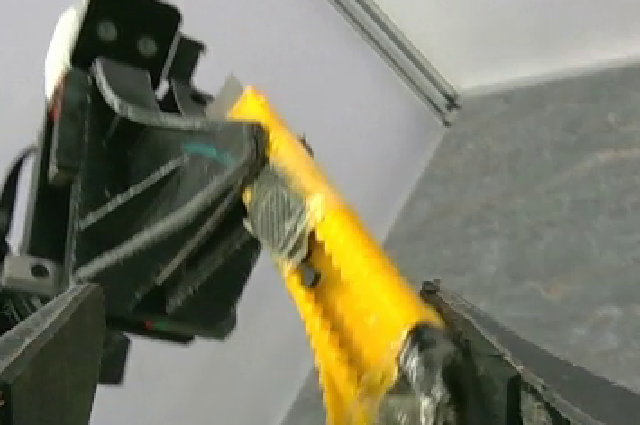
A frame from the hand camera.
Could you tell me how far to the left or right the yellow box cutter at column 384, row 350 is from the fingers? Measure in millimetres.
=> My estimate is 22 mm to the right.
